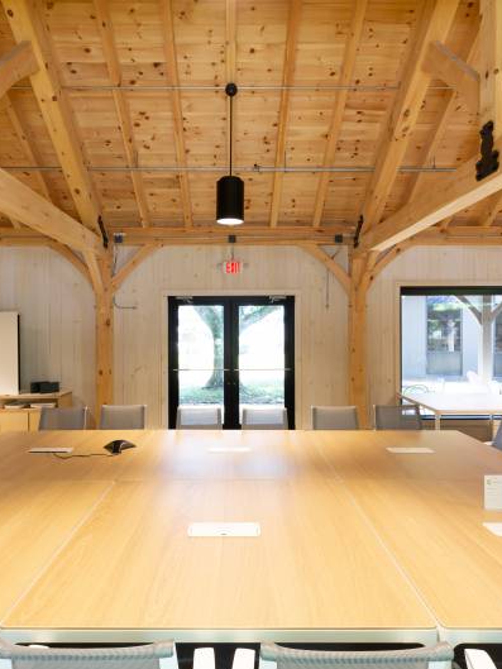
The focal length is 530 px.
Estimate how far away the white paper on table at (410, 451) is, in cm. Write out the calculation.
Edges: (387, 450), (433, 450)
Physical span ≈ 33.4 cm
Span in the image = 433 − 387 = 46 px
Depth = focal length × physical span / span in the image = 530 × 33.4 / 46 = 384.8 cm
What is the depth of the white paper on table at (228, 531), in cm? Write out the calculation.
Edges: (187, 529), (260, 529)
Physical span ≈ 31.3 cm
Span in the image = 260 − 187 = 73 px
Depth = focal length × physical span / span in the image = 530 × 31.3 / 73 = 227.2 cm
